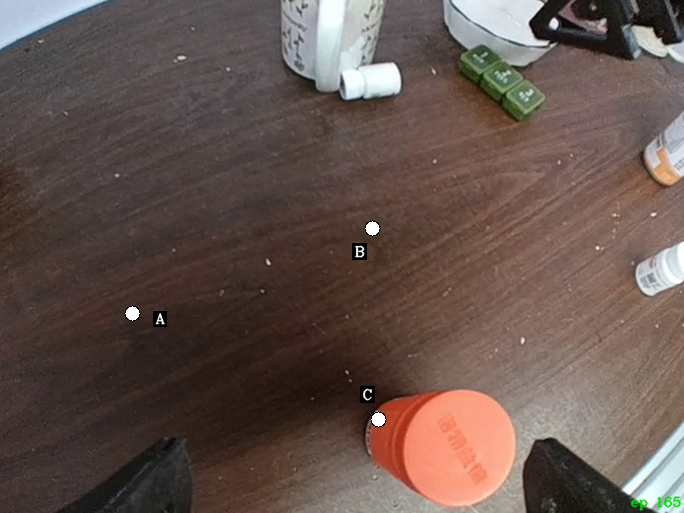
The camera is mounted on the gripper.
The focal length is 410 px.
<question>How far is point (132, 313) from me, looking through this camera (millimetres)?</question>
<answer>266 millimeters</answer>
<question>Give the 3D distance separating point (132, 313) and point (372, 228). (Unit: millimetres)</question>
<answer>187 millimeters</answer>
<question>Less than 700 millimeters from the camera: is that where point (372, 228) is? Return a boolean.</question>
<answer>true</answer>
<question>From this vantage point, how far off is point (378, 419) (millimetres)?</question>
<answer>221 millimeters</answer>
